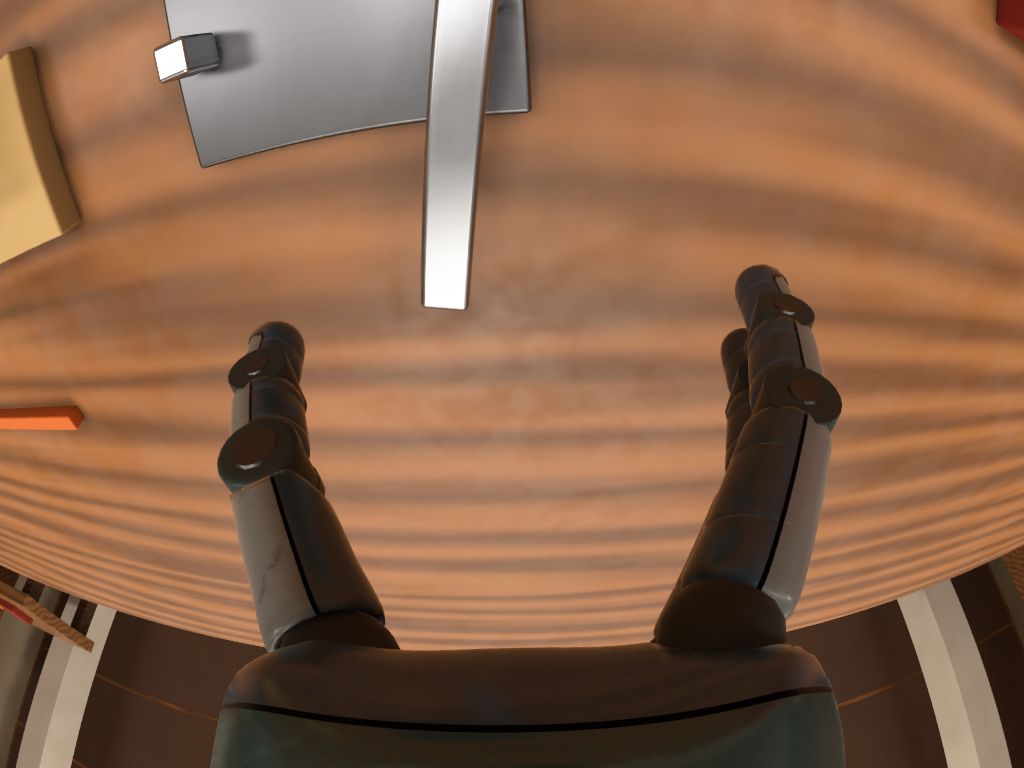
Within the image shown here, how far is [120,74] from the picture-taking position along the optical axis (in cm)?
12.2

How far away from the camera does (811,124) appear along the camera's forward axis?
0.15 m

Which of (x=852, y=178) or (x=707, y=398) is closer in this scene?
(x=852, y=178)

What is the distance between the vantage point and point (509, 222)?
181 mm

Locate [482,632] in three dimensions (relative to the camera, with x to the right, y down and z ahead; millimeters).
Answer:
(-32, 270, 469)

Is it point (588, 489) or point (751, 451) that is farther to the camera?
point (588, 489)

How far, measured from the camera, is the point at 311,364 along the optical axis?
0.744ft

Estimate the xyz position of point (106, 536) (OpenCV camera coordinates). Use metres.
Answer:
(-0.460, 0.173, 0.383)

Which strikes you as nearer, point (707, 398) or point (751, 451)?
point (751, 451)

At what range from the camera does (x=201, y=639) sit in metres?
2.56

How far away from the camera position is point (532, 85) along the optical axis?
0.14 meters

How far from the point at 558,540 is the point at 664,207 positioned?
246mm

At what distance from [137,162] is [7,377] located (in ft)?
0.89

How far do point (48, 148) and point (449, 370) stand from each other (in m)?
0.24

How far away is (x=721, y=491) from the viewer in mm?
62

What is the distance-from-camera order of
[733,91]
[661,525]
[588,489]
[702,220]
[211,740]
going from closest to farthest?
[733,91], [702,220], [588,489], [661,525], [211,740]

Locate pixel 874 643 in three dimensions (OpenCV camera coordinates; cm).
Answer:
(244.4, 175.0, 221.9)

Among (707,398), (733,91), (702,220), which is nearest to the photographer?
(733,91)

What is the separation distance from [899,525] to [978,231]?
1.111 ft

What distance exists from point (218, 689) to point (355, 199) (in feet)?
11.63

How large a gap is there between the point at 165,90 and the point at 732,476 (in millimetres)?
228

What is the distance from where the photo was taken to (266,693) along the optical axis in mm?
36

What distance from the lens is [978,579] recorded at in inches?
90.12
